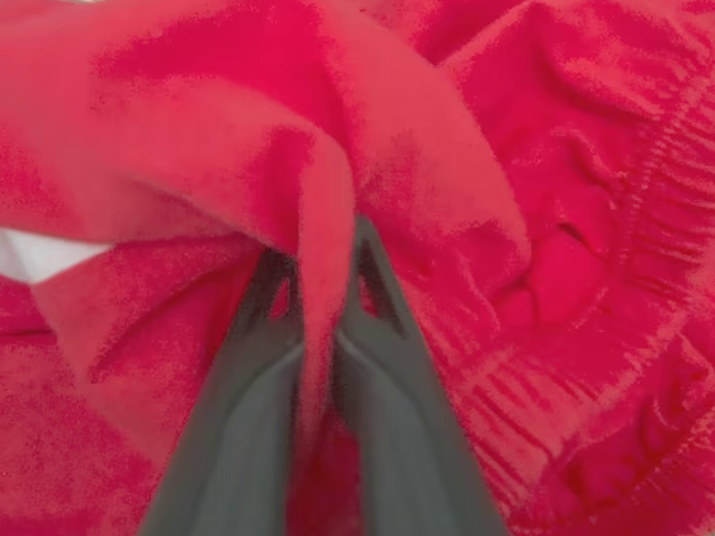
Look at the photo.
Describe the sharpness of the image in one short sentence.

The image is soft and slightly blurry, with little fine detail.

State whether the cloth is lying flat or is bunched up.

bunched up

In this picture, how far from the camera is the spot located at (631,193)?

13.0 cm

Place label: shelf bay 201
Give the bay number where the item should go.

bay 201

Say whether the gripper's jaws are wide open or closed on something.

closed on fabric

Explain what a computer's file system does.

It organizes how files are stored, named and found on a storage device.

